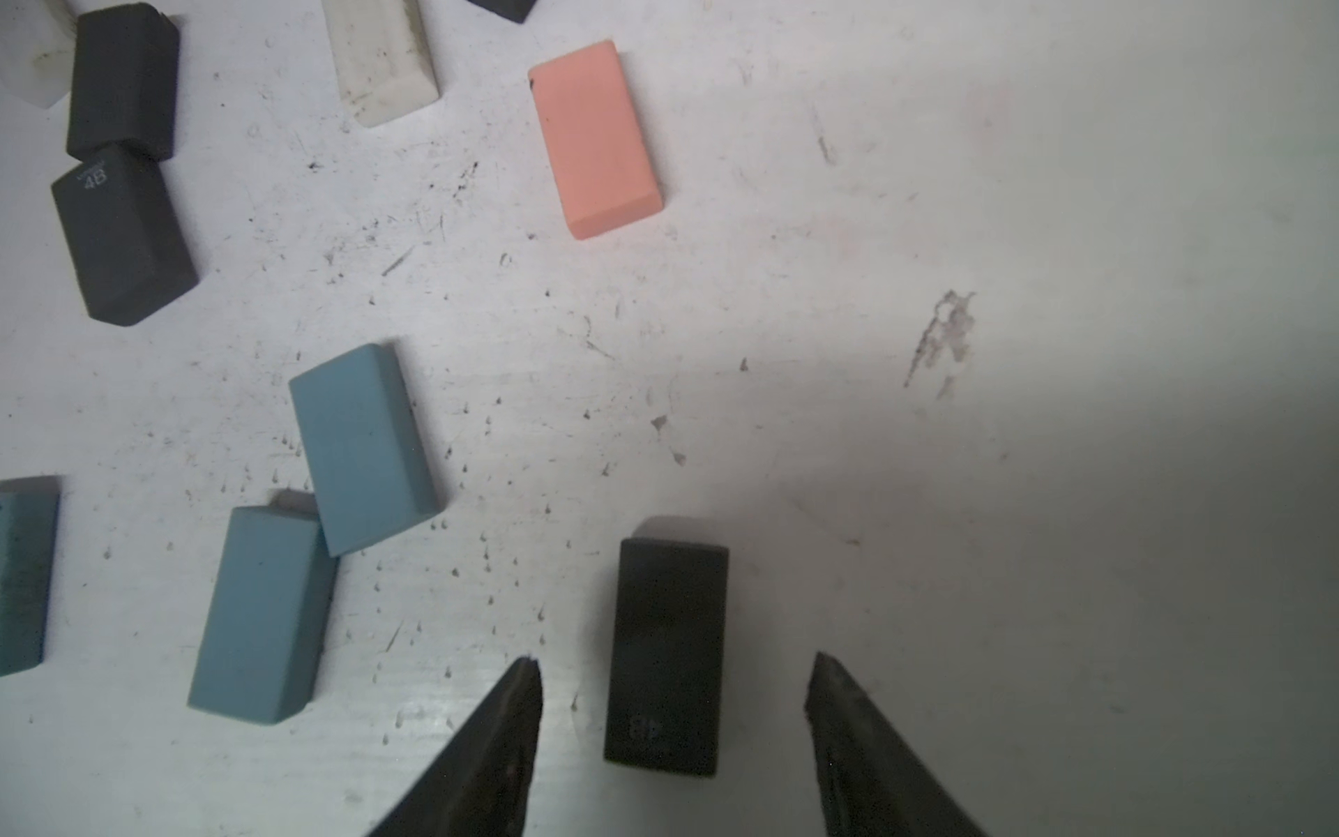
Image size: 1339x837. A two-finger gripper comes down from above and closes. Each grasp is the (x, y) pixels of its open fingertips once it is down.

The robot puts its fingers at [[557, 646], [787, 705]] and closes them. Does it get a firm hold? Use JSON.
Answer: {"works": true}

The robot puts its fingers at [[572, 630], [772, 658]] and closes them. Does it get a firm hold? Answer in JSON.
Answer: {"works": true}

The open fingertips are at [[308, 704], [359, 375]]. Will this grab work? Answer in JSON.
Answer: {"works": false, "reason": "too_narrow"}

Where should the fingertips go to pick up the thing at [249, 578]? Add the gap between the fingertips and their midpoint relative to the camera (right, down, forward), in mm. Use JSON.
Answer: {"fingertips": [[202, 580], [474, 483]], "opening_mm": 78, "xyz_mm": [-88, 29, 123]}

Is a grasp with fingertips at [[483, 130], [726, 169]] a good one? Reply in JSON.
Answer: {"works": true}

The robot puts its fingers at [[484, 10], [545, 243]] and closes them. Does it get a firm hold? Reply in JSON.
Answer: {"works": false, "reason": "slips"}

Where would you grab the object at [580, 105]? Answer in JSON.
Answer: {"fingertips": [[516, 179], [680, 117]]}

